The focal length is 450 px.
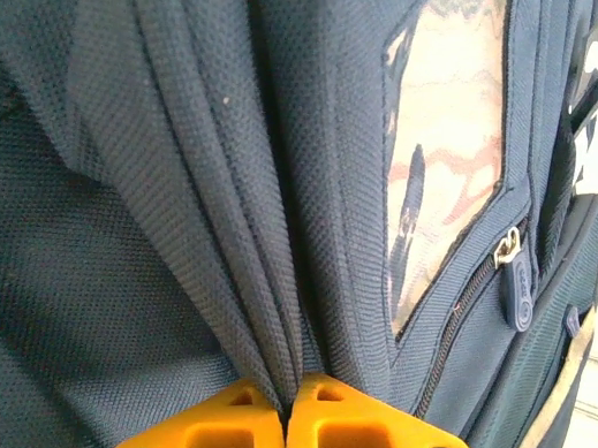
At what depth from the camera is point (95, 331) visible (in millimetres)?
93

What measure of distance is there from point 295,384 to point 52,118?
6.1cm

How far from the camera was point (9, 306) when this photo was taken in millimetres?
84

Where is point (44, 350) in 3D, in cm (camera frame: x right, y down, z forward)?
(-5.2, 2.6, 8.8)

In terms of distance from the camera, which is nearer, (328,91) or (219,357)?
(328,91)

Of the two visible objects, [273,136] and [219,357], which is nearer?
[273,136]

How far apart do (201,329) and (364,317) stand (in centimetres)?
3.7

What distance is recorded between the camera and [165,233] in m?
0.066

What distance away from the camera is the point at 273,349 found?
0.073 meters

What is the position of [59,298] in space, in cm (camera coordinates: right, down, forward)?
(-4.8, 1.5, 8.8)

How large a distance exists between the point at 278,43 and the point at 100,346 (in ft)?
0.235

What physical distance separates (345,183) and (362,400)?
3.8cm

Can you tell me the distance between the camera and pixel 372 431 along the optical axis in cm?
7.1

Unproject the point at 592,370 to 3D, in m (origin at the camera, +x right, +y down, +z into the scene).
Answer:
(0.417, 0.208, 0.646)

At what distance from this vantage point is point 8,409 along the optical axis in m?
0.085

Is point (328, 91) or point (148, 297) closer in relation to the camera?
point (328, 91)

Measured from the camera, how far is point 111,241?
0.089 meters

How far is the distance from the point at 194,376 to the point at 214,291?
47mm

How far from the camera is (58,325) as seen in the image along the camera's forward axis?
89 millimetres

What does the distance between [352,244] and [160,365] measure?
5.4 centimetres

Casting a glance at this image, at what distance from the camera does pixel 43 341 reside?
88mm
